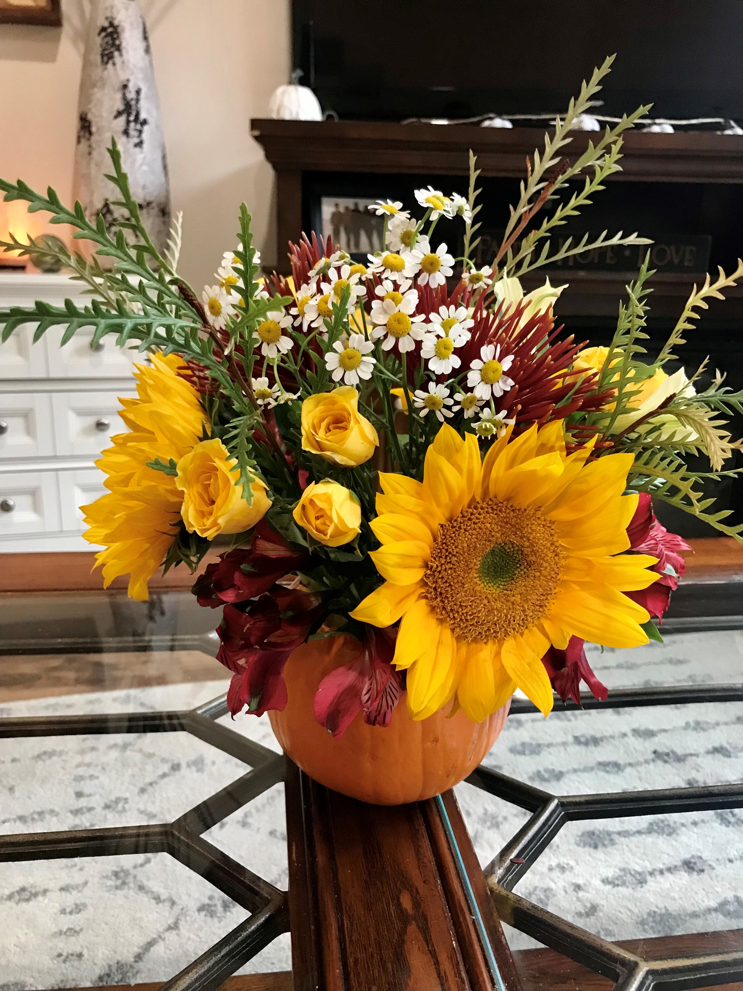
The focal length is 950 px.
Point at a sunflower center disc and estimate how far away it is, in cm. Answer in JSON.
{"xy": [494, 571], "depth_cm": 42.2}
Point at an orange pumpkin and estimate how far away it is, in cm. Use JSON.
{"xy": [376, 747], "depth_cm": 47.5}
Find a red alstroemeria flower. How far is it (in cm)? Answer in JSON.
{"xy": [264, 645], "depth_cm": 43.1}
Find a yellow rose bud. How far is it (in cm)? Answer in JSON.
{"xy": [217, 492], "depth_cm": 40.0}
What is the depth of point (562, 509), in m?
0.420
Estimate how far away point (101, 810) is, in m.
0.547
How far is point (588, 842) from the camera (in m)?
0.530
